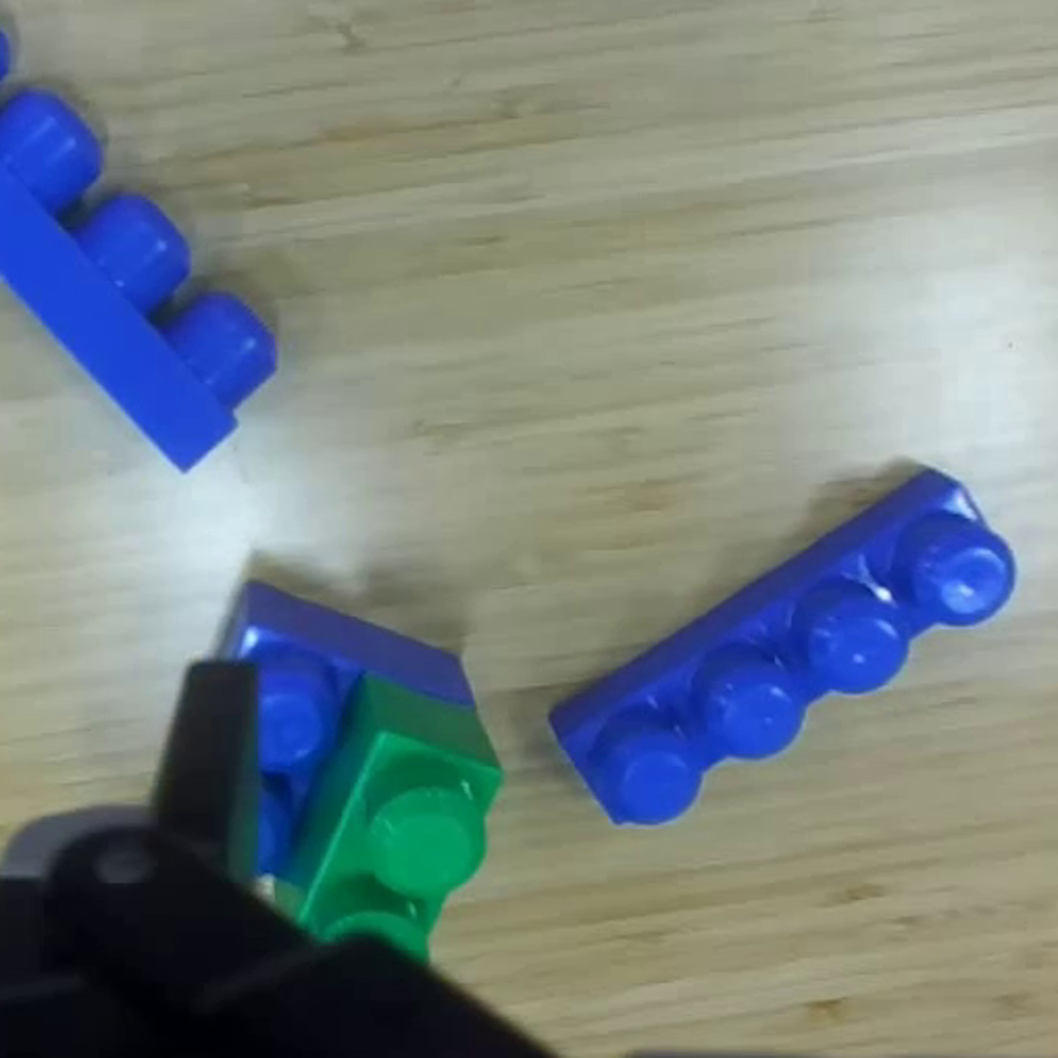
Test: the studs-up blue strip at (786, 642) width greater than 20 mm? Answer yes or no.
yes
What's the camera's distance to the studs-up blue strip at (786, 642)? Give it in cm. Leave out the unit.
40.4
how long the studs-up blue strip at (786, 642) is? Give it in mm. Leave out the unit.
123
